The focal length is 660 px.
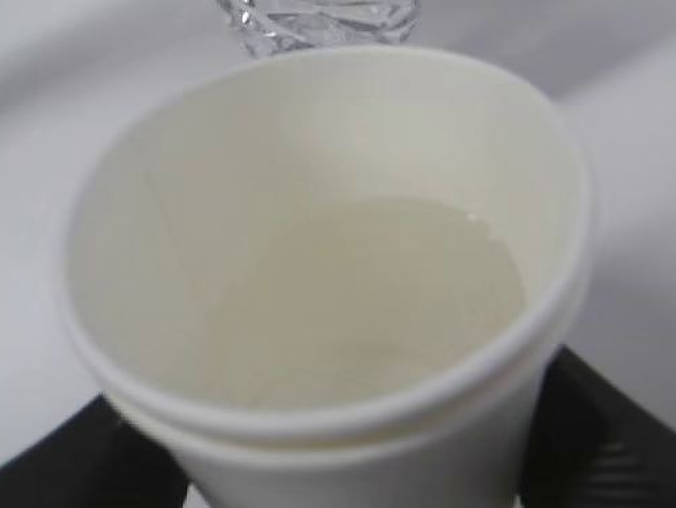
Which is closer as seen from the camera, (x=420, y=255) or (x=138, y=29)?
(x=420, y=255)

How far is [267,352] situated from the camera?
14.1 centimetres

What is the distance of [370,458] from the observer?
70mm

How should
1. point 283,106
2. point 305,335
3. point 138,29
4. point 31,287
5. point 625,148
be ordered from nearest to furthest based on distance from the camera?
1. point 283,106
2. point 305,335
3. point 625,148
4. point 31,287
5. point 138,29

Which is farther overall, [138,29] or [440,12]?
[138,29]

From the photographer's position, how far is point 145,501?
92 mm

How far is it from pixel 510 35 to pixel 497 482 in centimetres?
21.9

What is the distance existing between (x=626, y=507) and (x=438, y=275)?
0.06 metres

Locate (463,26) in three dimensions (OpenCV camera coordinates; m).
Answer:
(0.055, -0.100, 0.289)

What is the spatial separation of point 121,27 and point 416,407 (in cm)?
41.4

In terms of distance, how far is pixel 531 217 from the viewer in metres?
0.10

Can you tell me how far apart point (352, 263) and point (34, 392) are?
157 millimetres

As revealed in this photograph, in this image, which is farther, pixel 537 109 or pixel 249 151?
pixel 249 151

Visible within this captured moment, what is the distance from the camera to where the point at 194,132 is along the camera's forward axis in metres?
0.11

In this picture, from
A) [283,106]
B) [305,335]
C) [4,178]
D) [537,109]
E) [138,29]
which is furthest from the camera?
[138,29]

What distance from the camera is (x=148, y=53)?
0.38m

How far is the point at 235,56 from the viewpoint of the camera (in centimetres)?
34.6

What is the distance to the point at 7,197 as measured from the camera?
1.095 feet

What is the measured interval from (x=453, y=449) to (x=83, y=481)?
0.04 metres

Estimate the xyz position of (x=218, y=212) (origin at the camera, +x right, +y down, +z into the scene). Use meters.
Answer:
(-0.022, -0.008, 0.121)

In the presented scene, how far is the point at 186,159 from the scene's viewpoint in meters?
0.11

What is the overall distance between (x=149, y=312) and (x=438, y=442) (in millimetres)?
56

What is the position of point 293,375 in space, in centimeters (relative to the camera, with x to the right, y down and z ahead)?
(-1.0, 2.6, 14.4)
